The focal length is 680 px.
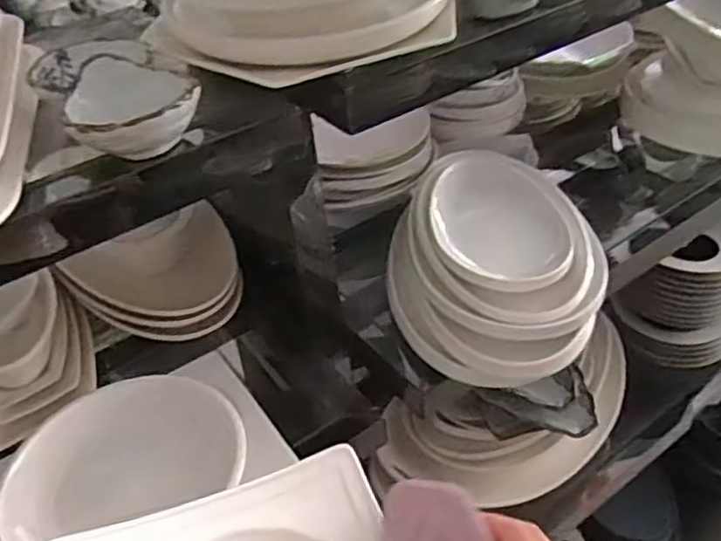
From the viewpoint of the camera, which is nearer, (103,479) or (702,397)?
(103,479)

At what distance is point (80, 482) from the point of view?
687mm

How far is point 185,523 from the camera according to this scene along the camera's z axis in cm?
41.4

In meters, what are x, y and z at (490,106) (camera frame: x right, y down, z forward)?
(0.228, -0.288, 1.196)

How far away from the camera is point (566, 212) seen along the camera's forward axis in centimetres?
87.7

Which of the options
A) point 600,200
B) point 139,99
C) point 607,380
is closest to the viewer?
point 139,99

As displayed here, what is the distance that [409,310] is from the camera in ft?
2.80

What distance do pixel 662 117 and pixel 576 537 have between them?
2.860 feet

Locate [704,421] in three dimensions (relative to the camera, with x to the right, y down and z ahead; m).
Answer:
(0.758, 0.331, 1.495)

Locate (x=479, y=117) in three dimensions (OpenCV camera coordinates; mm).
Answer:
(211, -271, 1200)

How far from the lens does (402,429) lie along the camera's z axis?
1.09 metres

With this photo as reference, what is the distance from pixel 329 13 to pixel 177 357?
0.52 metres

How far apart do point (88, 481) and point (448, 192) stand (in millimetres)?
559

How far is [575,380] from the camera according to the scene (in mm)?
994

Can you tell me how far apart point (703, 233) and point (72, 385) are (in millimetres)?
1036

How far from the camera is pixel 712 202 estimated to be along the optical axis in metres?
1.17

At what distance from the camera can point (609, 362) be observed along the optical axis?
1158 millimetres

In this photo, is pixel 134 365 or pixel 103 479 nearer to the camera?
pixel 103 479

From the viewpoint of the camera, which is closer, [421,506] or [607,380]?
[421,506]

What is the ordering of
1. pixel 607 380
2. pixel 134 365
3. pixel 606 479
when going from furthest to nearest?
pixel 606 479
pixel 607 380
pixel 134 365

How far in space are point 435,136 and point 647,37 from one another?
47.9 centimetres

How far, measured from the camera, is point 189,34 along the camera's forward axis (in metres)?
0.70
